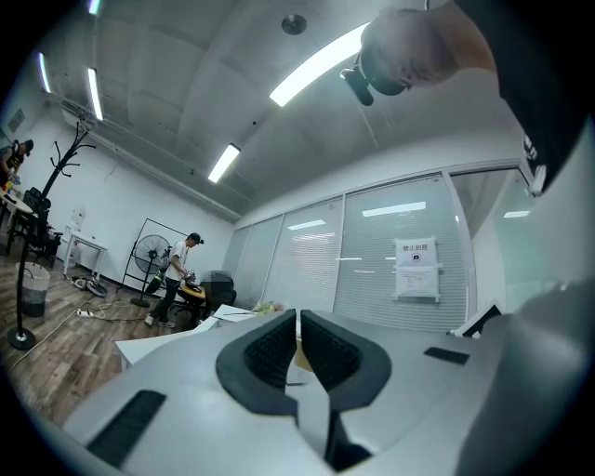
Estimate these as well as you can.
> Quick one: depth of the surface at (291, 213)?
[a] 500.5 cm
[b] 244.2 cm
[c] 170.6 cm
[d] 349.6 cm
[b]
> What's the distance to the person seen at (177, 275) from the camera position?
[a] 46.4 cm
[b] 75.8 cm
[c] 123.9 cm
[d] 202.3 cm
[d]
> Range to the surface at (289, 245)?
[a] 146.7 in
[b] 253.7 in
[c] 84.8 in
[c]
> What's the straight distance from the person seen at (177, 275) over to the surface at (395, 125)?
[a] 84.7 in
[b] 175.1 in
[b]
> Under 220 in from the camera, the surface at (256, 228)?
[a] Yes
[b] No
[a]
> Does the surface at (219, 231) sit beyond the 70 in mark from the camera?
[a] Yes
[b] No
[a]
